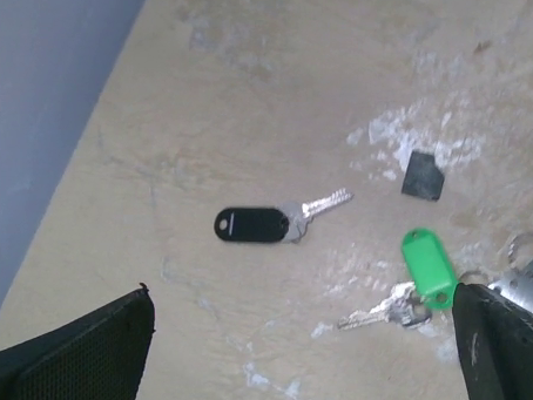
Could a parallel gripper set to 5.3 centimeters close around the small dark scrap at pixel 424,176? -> Yes.
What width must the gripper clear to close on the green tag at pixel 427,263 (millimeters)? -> 22 millimeters.
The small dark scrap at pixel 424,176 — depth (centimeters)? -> 29.3 centimeters.
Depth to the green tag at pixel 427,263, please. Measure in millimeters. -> 277 millimeters.
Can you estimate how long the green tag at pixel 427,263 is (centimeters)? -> 4.6 centimeters.
